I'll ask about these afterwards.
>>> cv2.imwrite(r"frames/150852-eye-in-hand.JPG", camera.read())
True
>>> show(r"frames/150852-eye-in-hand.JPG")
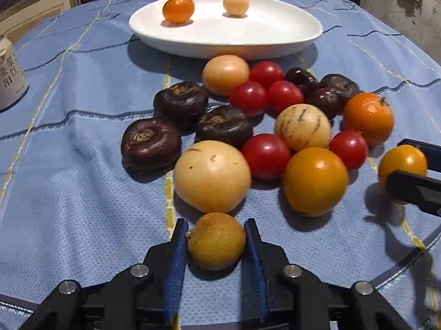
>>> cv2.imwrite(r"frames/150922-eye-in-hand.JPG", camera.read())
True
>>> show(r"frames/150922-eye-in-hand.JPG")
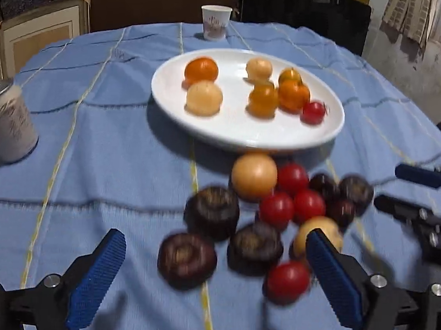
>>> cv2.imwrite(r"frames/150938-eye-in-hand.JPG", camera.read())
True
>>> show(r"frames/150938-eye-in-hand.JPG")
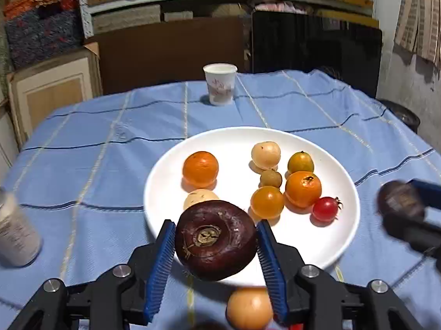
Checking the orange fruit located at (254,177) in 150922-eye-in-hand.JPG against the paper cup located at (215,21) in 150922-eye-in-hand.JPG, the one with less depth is the orange fruit.
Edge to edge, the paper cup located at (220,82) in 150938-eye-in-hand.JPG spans 62 millimetres.
